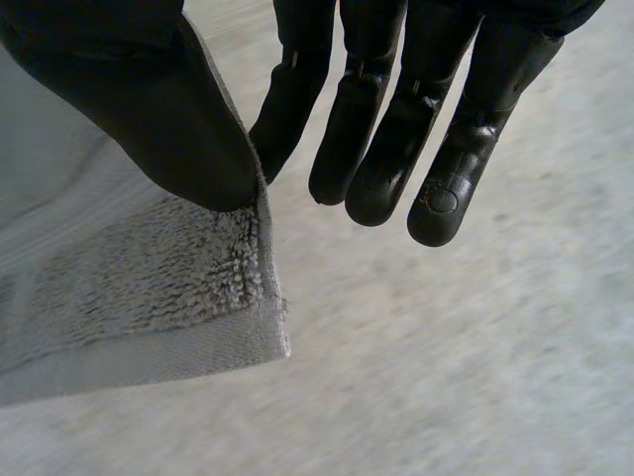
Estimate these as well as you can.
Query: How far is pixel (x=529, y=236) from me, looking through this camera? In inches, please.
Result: Its depth is about 27.2 in.
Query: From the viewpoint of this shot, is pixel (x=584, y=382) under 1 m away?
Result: Yes.
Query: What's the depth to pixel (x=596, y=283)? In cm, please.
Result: Around 71.7 cm.
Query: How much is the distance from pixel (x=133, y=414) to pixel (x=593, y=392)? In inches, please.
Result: Looks like 30.4 in.
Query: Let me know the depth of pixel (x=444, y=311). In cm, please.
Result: 64.1 cm from the camera.
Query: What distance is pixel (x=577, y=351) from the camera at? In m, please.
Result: About 0.696 m from the camera.
